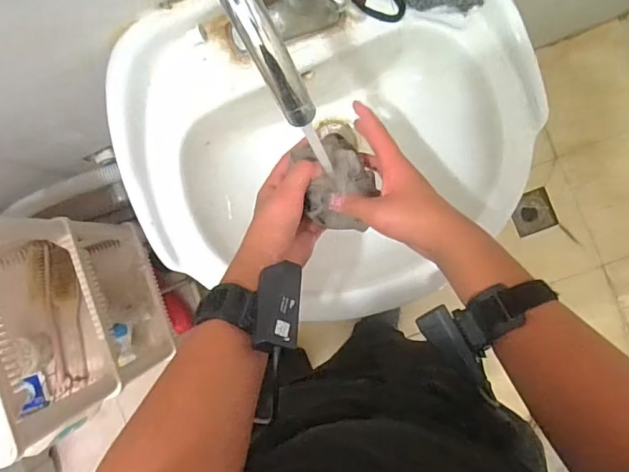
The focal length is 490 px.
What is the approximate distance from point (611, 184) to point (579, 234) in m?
0.15

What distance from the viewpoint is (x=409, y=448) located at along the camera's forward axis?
0.30 meters

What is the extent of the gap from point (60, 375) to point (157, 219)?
1.381ft

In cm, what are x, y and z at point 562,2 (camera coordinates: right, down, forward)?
(50.3, -47.5, 97.0)

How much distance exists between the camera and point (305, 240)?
0.49 metres

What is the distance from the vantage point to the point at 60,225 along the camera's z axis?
756mm

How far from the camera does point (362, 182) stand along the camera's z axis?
47.4cm

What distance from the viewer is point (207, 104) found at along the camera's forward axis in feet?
1.87

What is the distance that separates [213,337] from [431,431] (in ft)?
0.56

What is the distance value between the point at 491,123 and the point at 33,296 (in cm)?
72.7

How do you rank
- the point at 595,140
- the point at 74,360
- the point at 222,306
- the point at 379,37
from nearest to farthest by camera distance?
the point at 222,306 → the point at 379,37 → the point at 74,360 → the point at 595,140

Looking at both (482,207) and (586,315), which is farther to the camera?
(586,315)

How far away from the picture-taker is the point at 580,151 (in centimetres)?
120.2

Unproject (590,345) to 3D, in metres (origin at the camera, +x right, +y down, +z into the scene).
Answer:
(0.188, 0.074, 0.328)

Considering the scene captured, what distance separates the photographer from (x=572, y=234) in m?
1.21

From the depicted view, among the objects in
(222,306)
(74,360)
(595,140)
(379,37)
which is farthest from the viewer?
(595,140)

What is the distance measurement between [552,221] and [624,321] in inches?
11.80

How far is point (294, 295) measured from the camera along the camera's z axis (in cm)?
38.5

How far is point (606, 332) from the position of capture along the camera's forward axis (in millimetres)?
1195

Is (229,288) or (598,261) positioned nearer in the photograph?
(229,288)

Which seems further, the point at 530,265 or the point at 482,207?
the point at 530,265

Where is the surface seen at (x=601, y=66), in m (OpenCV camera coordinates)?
(0.694, -0.409, 1.154)

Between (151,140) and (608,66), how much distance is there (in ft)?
3.66
